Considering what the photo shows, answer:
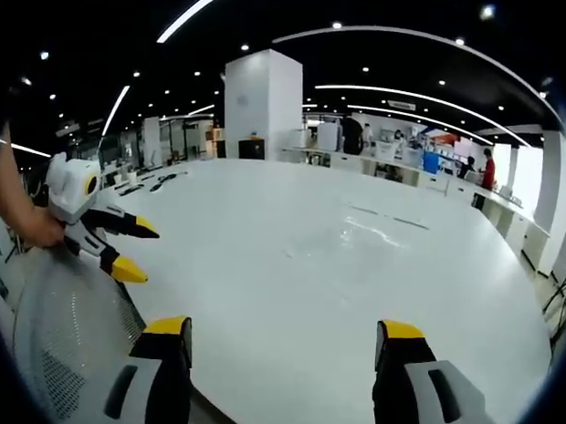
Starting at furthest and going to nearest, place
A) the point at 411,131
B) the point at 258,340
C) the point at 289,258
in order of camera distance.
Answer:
1. the point at 411,131
2. the point at 289,258
3. the point at 258,340

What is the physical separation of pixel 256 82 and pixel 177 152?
4.22 meters

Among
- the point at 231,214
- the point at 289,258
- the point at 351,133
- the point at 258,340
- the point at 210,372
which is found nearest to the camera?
the point at 210,372

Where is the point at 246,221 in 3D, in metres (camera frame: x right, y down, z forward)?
(-0.088, 0.022, 0.465)

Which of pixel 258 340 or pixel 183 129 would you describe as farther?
pixel 183 129

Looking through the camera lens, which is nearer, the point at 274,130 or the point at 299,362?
the point at 299,362

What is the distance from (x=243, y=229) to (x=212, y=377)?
1.046 feet

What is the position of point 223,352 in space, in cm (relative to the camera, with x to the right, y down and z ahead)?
(-6.5, 14.9, 16.0)

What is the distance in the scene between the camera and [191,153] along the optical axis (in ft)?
18.87

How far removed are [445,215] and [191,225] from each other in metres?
0.85

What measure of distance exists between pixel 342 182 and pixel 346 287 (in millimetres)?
657

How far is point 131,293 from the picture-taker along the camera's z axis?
21.8 centimetres

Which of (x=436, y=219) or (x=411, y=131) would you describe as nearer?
(x=436, y=219)

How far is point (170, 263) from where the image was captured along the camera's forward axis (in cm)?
29.8

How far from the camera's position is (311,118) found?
19.138 feet

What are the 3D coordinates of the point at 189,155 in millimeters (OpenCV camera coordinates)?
(-3091, -1942, 5718)

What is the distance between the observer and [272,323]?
20.3 centimetres

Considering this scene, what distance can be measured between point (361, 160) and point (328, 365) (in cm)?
248.4

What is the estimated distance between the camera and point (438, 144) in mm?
4311

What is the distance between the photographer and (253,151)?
275.9cm

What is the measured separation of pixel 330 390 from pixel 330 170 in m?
1.11

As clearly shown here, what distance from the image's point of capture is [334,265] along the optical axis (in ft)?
1.01

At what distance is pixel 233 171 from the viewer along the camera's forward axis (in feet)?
3.44
